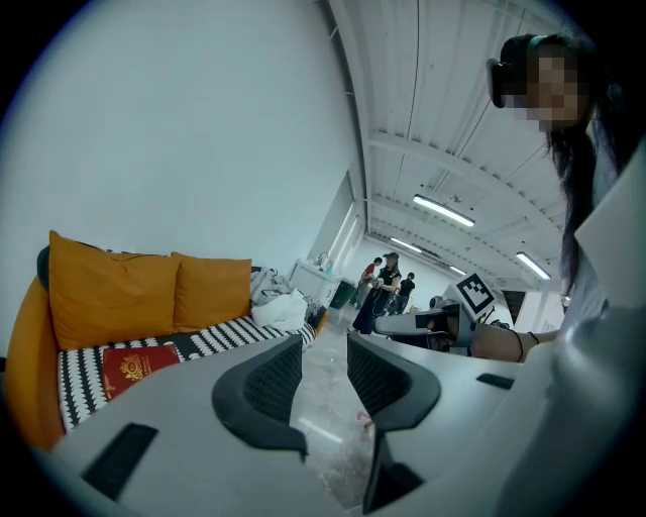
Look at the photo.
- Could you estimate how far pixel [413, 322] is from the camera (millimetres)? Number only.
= 199
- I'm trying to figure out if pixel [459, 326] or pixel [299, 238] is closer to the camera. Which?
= pixel [459, 326]
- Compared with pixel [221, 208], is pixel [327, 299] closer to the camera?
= Nope.
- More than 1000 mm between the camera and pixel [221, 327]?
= Nope.
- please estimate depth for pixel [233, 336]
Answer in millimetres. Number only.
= 707
